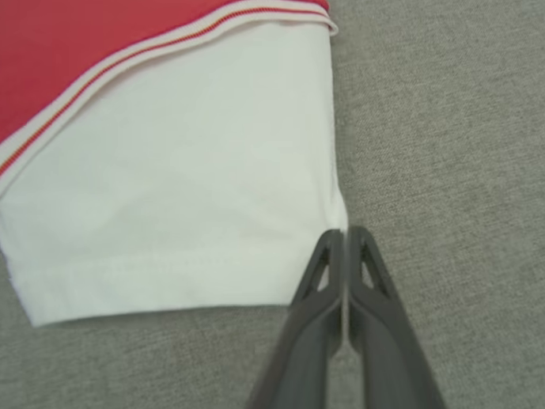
**What is the true 3D distance from the point at column 49, row 250 to the garment near column 156, row 184? Round it.**
4 cm.

**does the garment near column 156, row 184 exceed 30 cm in distance from the camera**
No.

**What's the depth to the point at column 117, row 165? Round it.**
15 cm.

